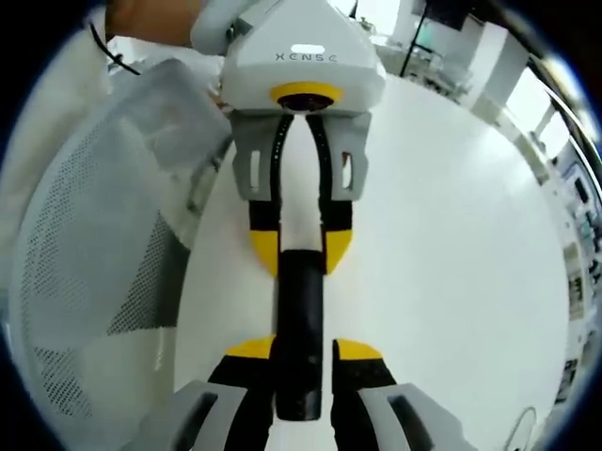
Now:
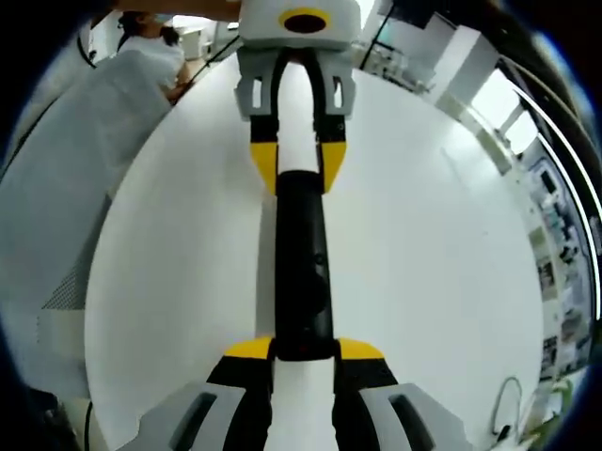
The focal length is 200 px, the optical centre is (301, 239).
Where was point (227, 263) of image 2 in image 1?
hidden
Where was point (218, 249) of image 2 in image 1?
[336, 331]
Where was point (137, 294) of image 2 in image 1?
hidden
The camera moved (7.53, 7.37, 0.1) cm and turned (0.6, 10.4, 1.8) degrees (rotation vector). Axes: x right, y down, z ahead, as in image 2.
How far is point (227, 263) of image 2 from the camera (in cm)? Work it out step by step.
Same point in image 1: hidden, so can't triangulate
Depth ≈ 16.0 cm
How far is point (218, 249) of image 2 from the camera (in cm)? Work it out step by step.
Same point in image 1: (336, 331)
Lens distortion: too large to triangulate
Depth ≈ 16.3 cm
